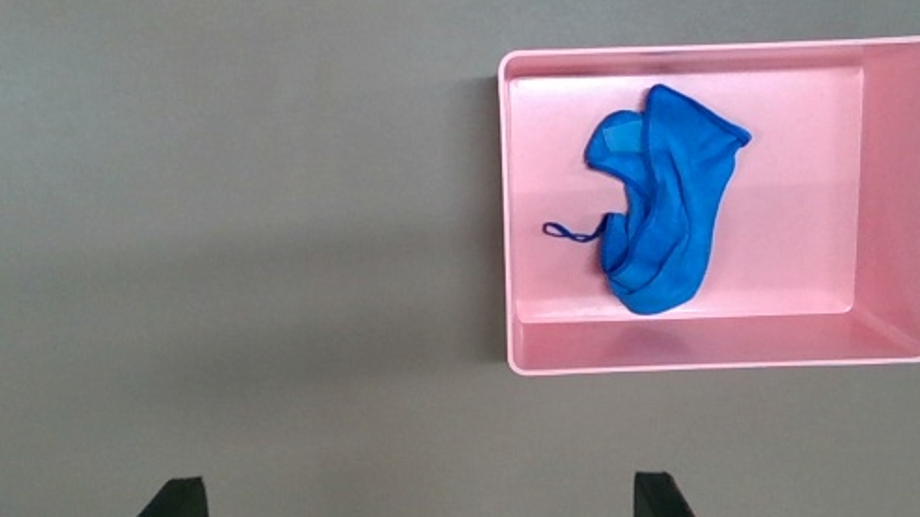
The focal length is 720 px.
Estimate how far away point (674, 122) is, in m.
0.600
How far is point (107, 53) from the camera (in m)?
0.621
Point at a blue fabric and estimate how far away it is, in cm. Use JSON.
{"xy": [670, 152], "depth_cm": 59.6}
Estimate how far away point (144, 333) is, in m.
0.659
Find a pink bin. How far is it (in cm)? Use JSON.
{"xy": [823, 267], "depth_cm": 63.4}
